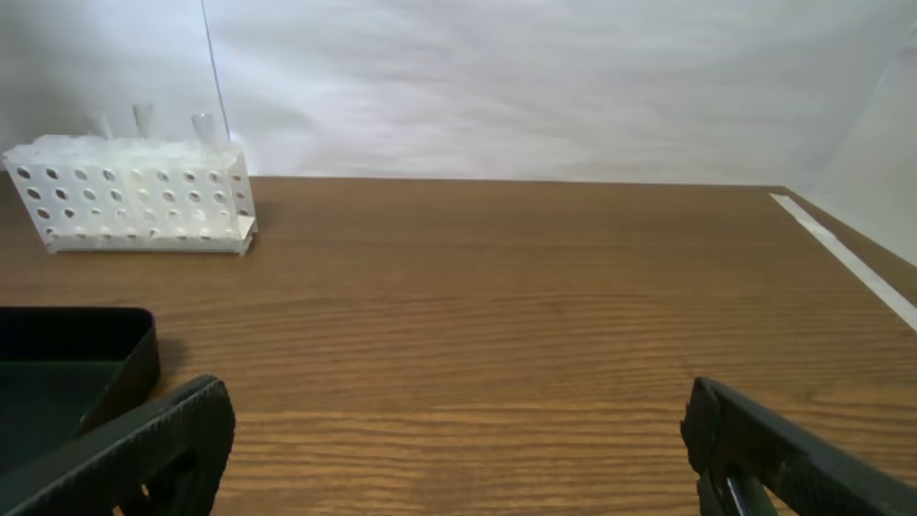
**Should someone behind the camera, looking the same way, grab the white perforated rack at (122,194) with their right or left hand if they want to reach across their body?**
right

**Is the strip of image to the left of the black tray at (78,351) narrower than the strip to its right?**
yes

